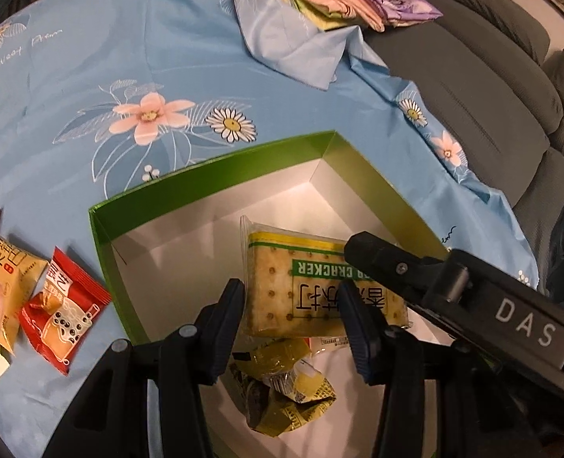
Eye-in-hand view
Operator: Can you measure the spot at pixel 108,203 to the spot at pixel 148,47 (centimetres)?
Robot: about 39.4 cm
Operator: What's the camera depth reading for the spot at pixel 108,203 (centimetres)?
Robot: about 10.6 cm
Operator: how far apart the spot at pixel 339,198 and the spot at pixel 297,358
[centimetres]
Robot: about 16.0 cm
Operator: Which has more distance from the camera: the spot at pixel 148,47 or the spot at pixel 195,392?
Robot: the spot at pixel 148,47
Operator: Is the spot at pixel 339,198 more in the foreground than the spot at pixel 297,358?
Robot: no
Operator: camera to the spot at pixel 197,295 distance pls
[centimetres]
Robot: about 16.2 cm
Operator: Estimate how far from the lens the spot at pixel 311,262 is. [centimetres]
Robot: about 12.1 cm
